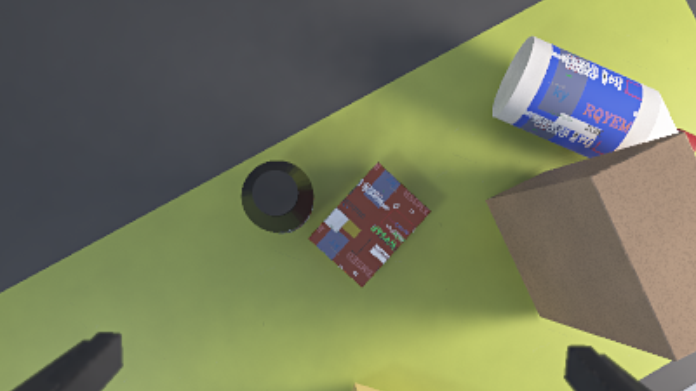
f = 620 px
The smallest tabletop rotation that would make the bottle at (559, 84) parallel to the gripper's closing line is 21°.
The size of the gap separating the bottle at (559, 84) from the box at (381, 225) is 3.5 inches.
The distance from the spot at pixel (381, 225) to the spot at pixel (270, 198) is 4.5 inches.
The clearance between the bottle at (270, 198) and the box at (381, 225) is 0.4 inches.
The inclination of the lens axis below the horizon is 85°.
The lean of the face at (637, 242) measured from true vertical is 90°.
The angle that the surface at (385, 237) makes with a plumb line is 90°.
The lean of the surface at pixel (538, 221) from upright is 0°.
